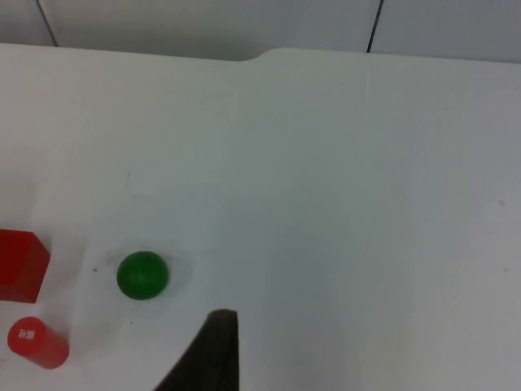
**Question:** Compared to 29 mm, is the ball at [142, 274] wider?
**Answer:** yes

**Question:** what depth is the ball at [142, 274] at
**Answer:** It's about 431 mm away.

